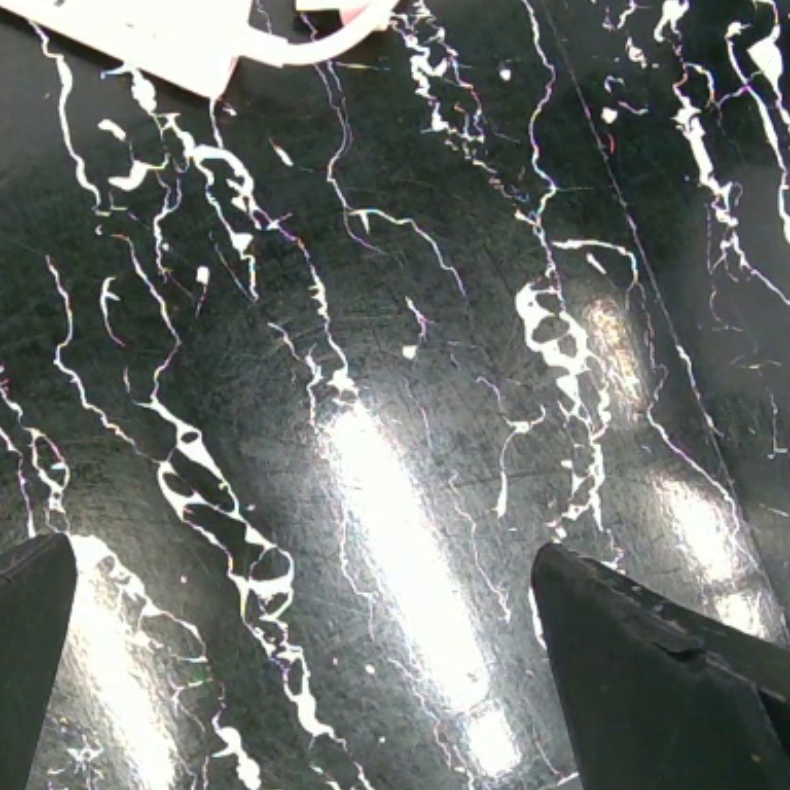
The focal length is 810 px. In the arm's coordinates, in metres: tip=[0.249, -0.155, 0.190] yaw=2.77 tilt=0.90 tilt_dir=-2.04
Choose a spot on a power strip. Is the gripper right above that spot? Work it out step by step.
Power strip: pixel (163, 15)
Spot straight below the gripper: (254, 519)
Error right in the image ≈ -0.038 m
Error up in the image ≈ 0.185 m
Image right, in the arm's axes = (cos(yaw), sin(yaw)) = (cos(2.77), sin(2.77)) = (-0.932, 0.363)
Image up, in the arm's axes = (-sin(yaw), cos(yaw)) = (-0.363, -0.932)
Move = error right × image right + error up × image up = -0.038 × (-0.932, 0.363) + 0.185 × (-0.363, -0.932) = (-0.032, -0.186) m
New position = tip + move = (0.249, -0.155) + (-0.032, -0.186) = (0.217, -0.341) m
Distance to move = √((-0.032)² + (-0.186)²) = 0.189 m
Lined up (within 0.02 m)? 0.189 ≥ 0.02, so no
